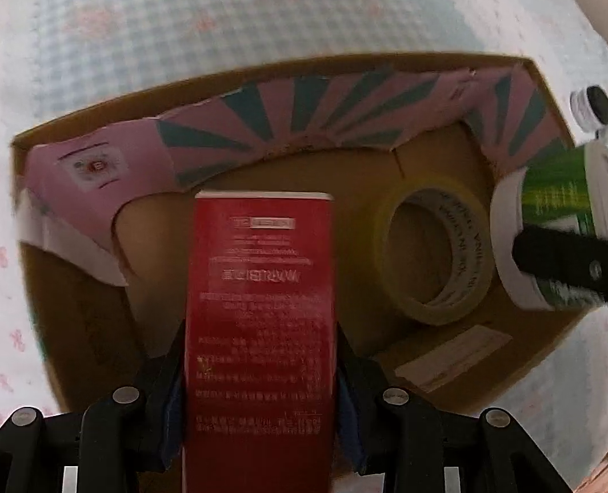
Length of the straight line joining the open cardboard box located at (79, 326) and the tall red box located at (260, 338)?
97 mm
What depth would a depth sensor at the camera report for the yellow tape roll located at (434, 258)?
249 mm
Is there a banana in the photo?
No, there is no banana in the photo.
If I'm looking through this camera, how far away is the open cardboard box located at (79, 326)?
127 mm
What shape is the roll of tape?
The roll of tape is a round ring with a hole in the middle.
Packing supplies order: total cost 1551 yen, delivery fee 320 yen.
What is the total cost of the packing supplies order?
The total cost of the packing supplies order is 1551 yen.
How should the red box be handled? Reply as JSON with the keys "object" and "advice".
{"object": "red box", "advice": "Grip it gently by its two opposite sides so the box isn't crushed."}
